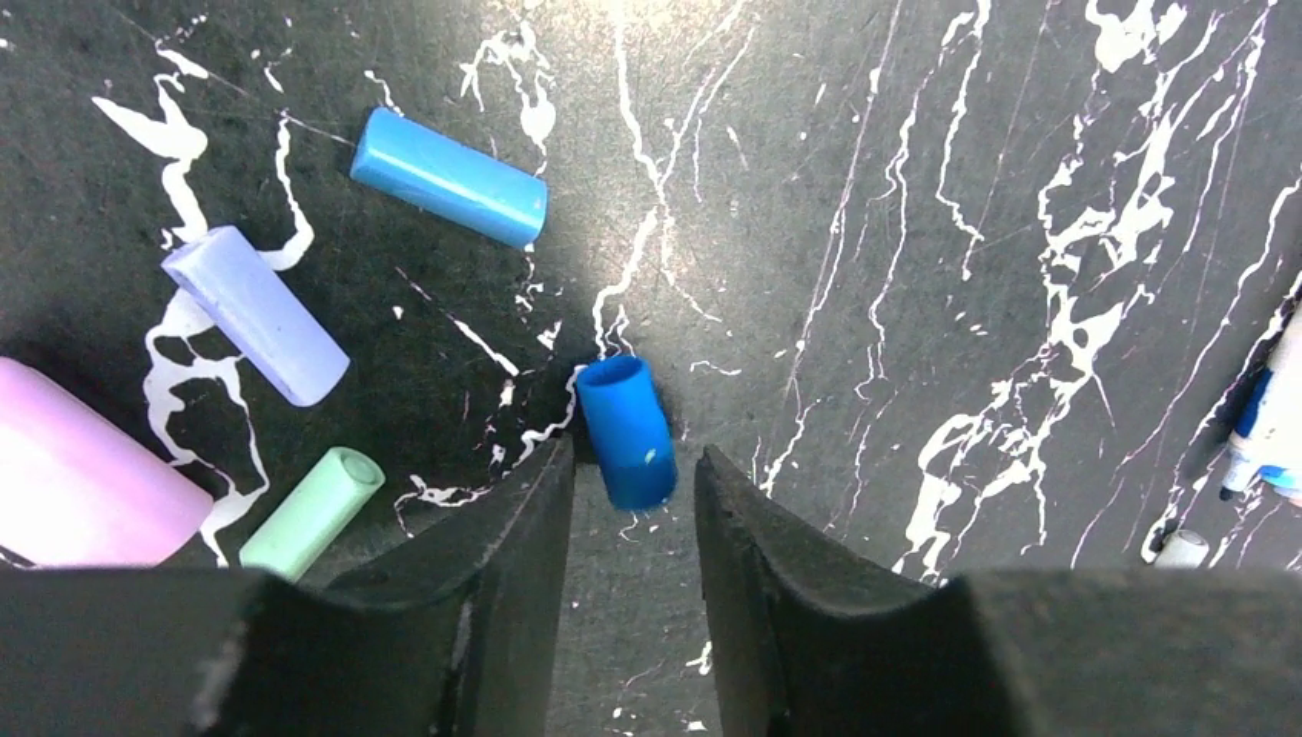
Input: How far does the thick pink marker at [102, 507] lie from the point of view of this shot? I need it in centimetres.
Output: around 10.4cm
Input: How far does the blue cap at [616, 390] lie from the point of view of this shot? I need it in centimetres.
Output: around 13.0cm
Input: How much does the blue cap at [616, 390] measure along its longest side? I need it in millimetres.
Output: around 33mm
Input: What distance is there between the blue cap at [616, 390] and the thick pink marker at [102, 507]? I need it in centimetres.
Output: around 8.7cm
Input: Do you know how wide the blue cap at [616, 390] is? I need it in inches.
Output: around 0.6in
